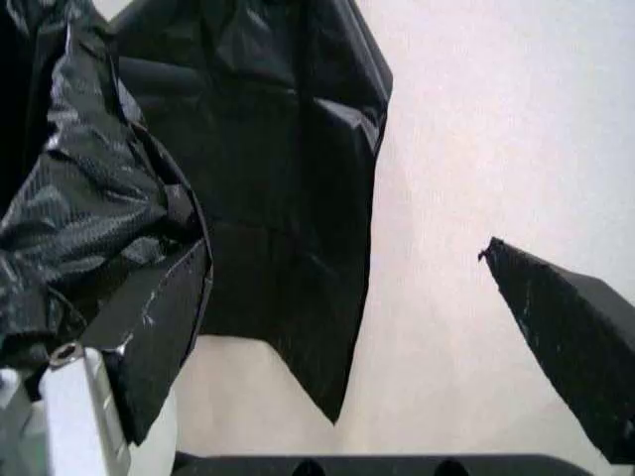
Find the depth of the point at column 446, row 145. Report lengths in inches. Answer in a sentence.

Looking through the camera, the point at column 446, row 145 is about 13 inches away.

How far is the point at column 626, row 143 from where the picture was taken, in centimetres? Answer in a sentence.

The point at column 626, row 143 appears at a camera distance of 31 centimetres.

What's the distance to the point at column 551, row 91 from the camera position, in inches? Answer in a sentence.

The camera sees the point at column 551, row 91 at a depth of 12 inches.

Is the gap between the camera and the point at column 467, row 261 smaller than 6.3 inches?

no

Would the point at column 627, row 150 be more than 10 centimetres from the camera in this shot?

yes

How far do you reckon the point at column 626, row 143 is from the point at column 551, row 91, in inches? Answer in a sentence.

The estimated distance from the point at column 551, row 91 to the point at column 626, row 143 is 3 inches.

